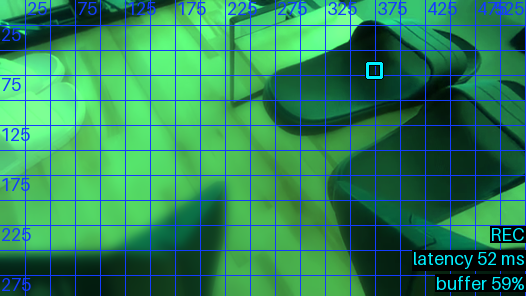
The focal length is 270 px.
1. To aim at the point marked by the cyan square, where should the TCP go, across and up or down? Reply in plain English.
Shift 12.0 cm right and 3.1 cm up.
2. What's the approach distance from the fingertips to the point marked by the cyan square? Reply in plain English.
Approx. 23.3 cm.
